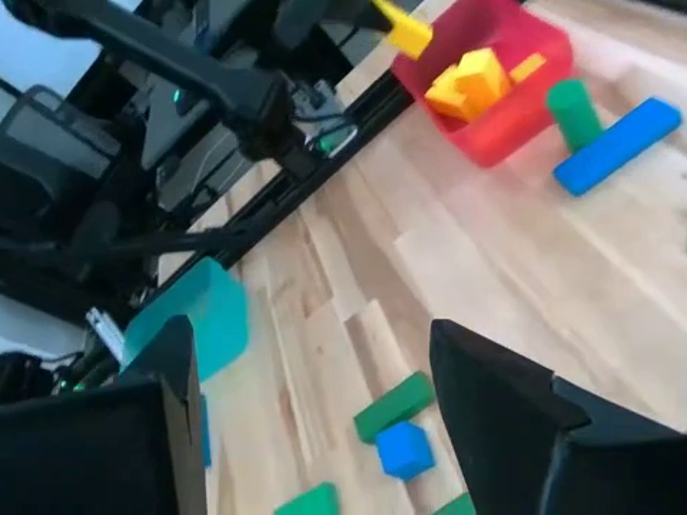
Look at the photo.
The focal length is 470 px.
Checking: how far is point (264,285) from my camera right now? Tell me briefly.
=> 0.612 m from the camera.
In this photo, does point (307,86) lie less than 0.4 m from the point the shot was taken from?
=> nope
Tell me the distance from the camera to point (457,80). Tell me briefly.
=> Approximately 0.464 m.
What's the depth to point (6,275)? Tell me briefly.
=> 0.586 m, roughly.
How far from the camera would you say point (289,235) is? Answer in a sentence.
=> The depth is 0.629 m.
